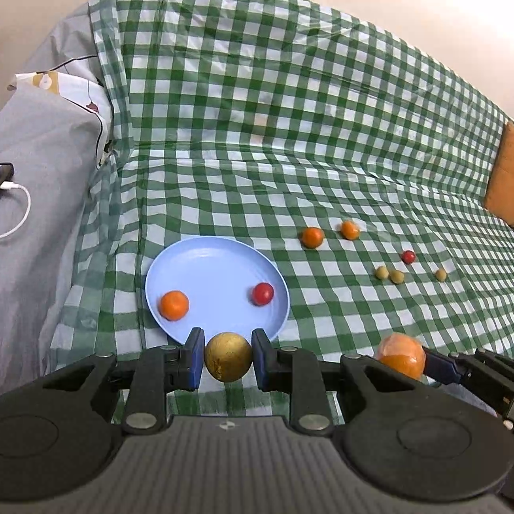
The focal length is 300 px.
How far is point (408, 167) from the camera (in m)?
0.77
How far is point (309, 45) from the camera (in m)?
0.54
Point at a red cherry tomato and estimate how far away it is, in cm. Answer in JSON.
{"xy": [262, 293], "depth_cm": 40.1}
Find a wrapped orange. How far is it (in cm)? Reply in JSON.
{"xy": [401, 355], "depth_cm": 15.2}
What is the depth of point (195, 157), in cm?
62.7
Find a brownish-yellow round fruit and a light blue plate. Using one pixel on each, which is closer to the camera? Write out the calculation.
Brownish-yellow round fruit: at (228, 357), depth ≈ 12.4 cm
Light blue plate: at (214, 269), depth ≈ 43.2 cm
Depths: 12.4 < 43.2
Answer: brownish-yellow round fruit
